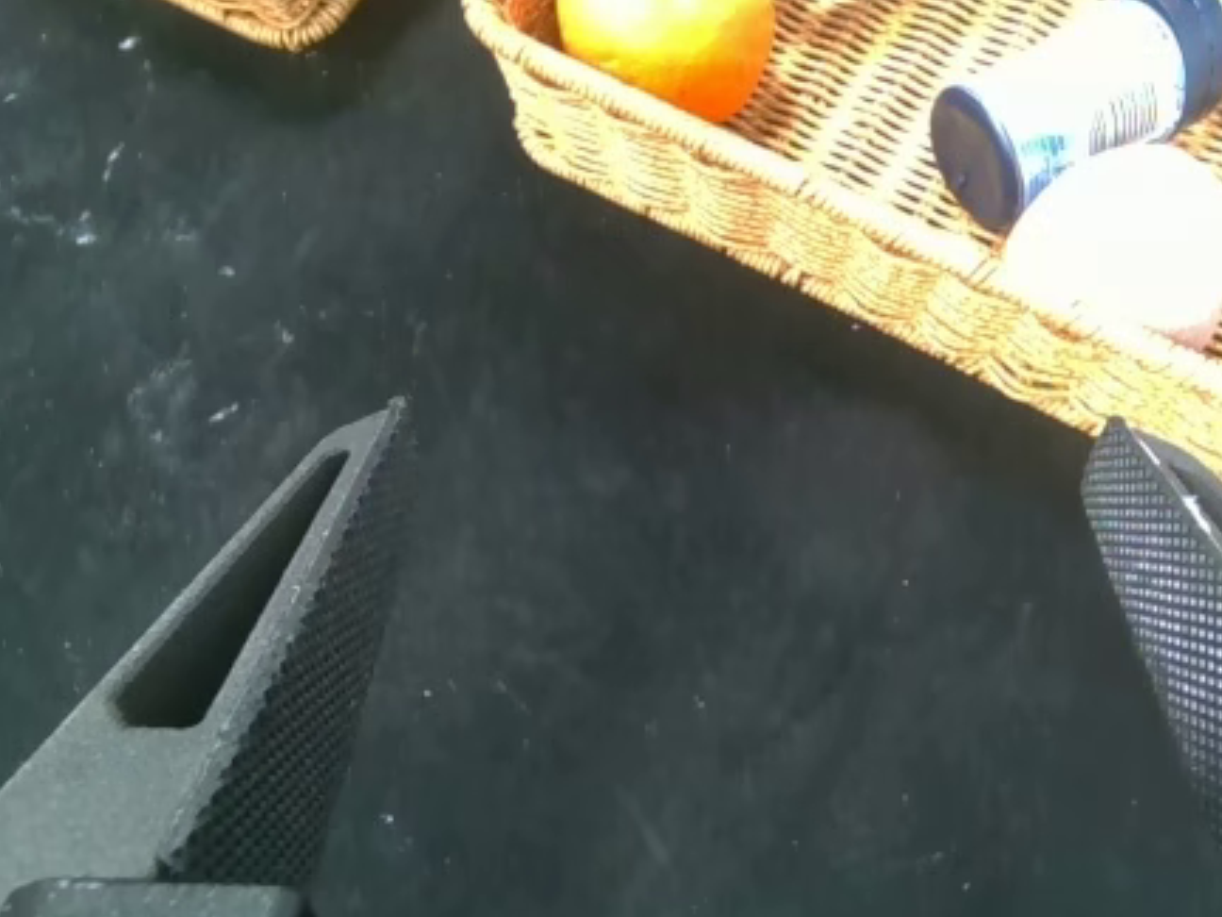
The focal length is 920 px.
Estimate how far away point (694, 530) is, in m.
0.307
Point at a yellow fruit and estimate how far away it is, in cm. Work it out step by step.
Location: (668, 26)
Endpoints: (564, 45), (770, 45)
Apparent size = 770 - 564 = 206 px
Physical size ≈ 6.7 cm
Distance from the camera = focal length * physical size / apparent size = 920 * 6.7 / 206 = 29.9 cm
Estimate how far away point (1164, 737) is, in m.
0.276
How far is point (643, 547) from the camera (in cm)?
30.7
